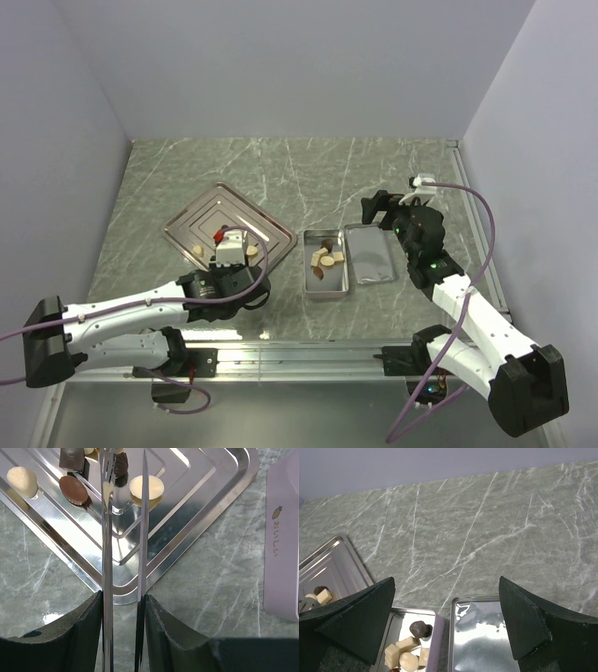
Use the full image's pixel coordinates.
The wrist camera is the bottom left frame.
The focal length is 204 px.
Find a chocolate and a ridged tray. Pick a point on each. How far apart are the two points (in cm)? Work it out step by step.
Chocolate: pixel (74, 490), depth ≈ 23.2 cm
Ridged tray: pixel (200, 515), depth ≈ 24.7 cm
Offset across the image ≈ 15.2 cm
Depth offset = 24.7 − 23.2 = 1.5 cm
Distance = √(offset across the image² + depth offset²) = √(15.2² + 1.5²) = 15.3 cm
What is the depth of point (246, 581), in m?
0.250
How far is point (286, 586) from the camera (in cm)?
21.4
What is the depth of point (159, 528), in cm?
24.9
